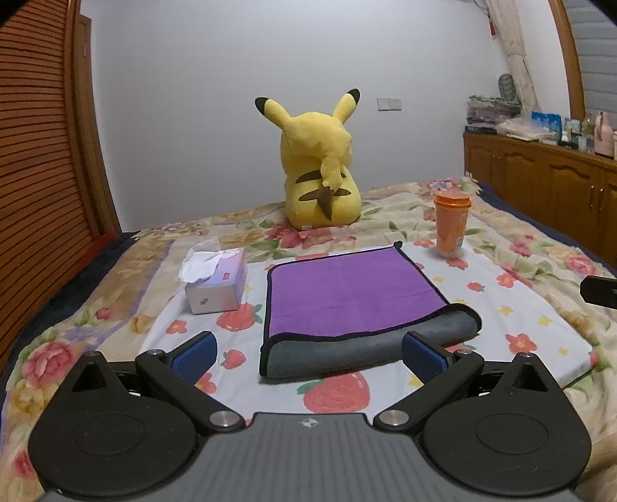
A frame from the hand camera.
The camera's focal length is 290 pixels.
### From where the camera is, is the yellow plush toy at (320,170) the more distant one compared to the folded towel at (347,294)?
yes

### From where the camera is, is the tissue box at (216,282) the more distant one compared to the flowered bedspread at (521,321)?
yes

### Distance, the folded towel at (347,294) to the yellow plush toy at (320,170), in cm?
42.7 cm

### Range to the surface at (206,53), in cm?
133.7 cm

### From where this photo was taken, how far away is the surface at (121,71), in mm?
1255 mm

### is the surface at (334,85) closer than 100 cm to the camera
no

